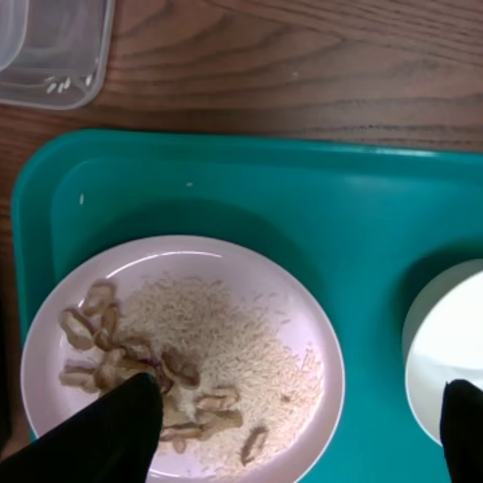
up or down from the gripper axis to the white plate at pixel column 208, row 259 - Down
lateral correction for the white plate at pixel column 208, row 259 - Left
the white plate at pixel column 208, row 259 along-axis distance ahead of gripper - 152 millimeters
